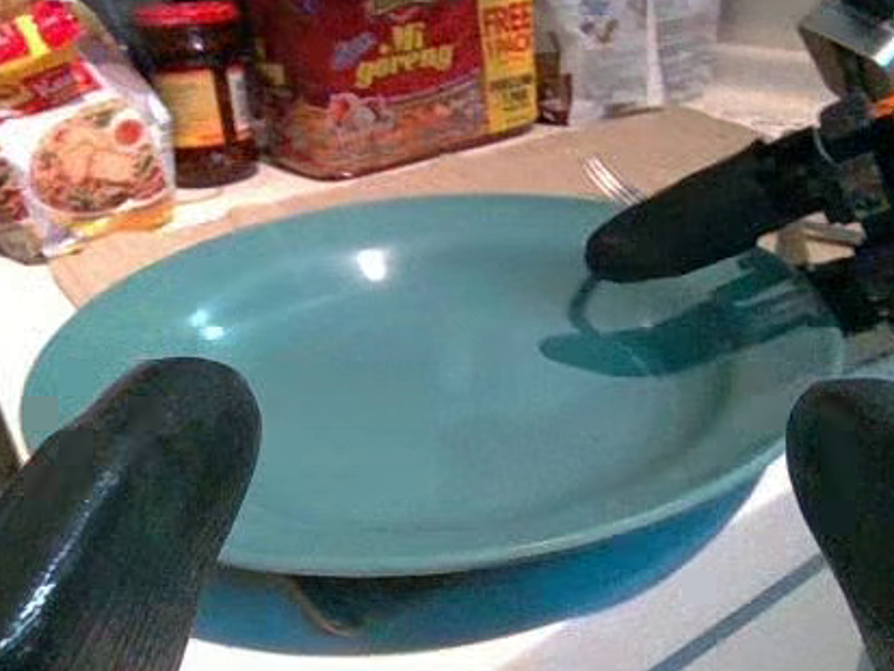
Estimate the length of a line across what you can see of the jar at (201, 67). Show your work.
Real size: about 10.3 cm
Edges: (184, 3), (231, 181)
Apparent size = sqrt((231 - 184)^2 + (181 - 3)^2) = 184 px
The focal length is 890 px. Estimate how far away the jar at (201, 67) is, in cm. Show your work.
Distance from the camera = focal length * real size / apparent size = 890 * 10.3 / 184 = 49.8 cm
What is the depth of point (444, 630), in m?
0.20
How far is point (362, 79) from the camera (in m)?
0.51
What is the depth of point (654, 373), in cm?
27.6
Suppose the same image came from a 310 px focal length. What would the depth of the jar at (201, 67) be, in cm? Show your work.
Distance from the camera = focal length * real size / apparent size = 310 * 10.3 / 184 = 17.4 cm
